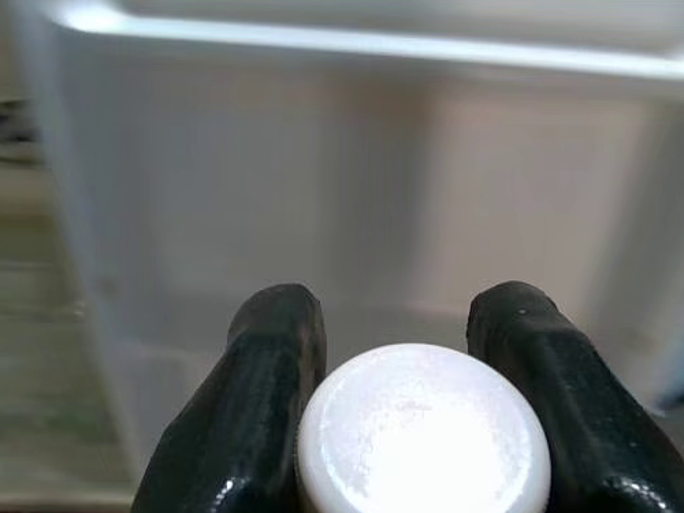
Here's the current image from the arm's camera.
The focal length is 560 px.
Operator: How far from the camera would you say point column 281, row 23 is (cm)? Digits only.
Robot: 24.0
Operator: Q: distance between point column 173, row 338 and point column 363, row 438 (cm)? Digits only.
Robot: 33.8
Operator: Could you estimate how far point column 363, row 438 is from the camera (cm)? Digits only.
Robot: 6.3
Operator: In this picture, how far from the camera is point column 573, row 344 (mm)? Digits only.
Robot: 71
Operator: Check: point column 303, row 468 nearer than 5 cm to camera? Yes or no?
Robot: no
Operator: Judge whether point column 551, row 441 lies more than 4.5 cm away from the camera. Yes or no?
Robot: yes
